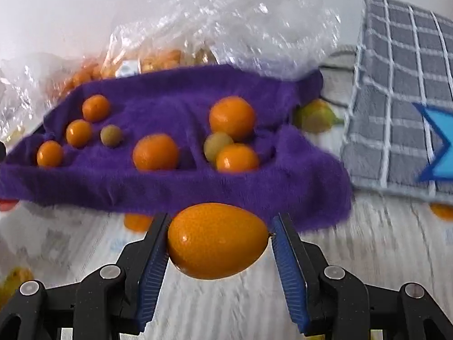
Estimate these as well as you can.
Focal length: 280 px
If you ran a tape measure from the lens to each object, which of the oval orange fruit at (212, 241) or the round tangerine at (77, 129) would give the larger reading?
the round tangerine
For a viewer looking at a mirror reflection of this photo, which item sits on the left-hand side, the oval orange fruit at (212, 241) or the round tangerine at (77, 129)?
the oval orange fruit
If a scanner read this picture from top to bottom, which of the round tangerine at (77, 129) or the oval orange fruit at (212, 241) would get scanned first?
the round tangerine
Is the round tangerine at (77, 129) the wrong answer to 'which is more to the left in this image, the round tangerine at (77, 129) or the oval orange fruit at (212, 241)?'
no
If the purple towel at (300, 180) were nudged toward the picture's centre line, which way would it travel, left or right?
left
